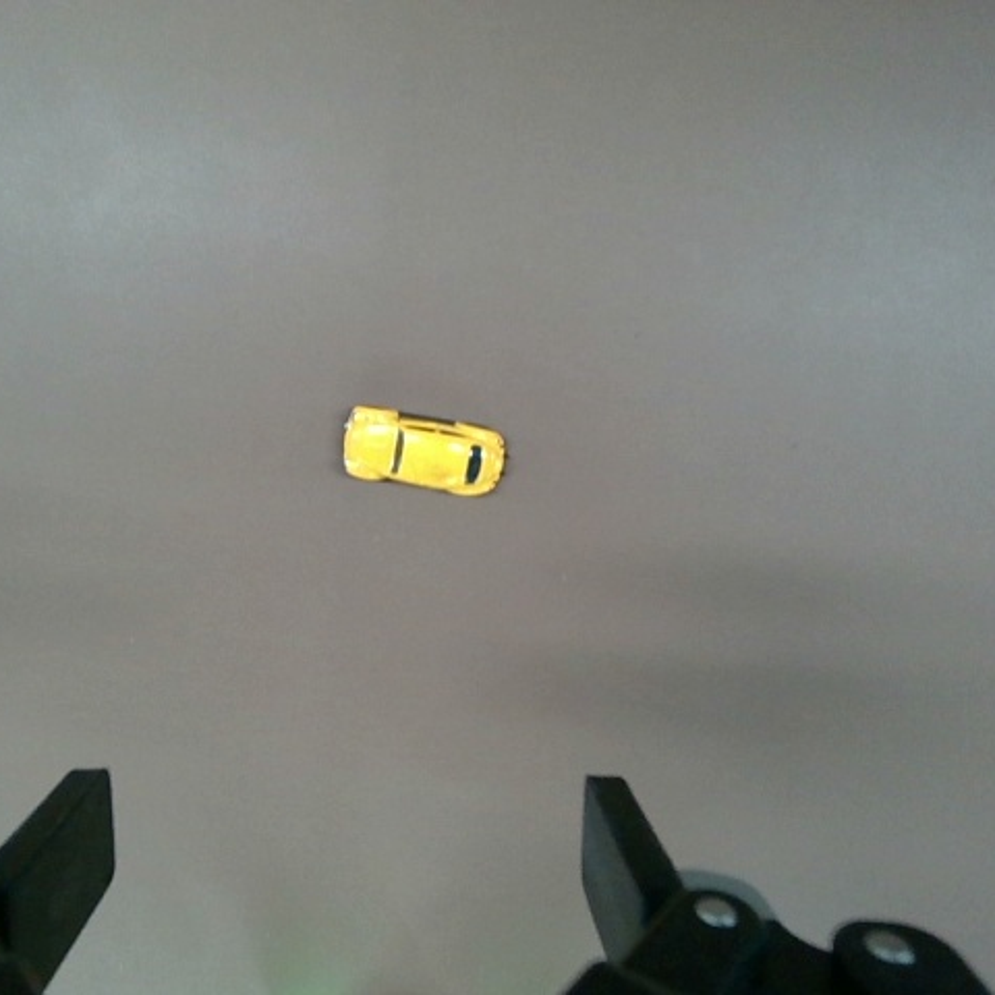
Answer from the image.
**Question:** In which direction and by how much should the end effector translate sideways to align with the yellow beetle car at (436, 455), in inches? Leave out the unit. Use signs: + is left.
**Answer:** -1.3

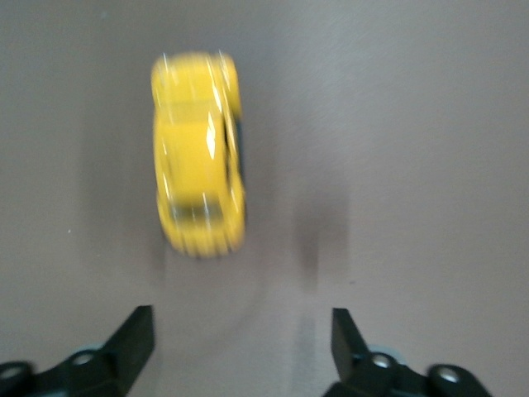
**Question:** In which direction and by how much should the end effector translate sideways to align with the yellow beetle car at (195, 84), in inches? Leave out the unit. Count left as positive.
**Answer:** +0.9

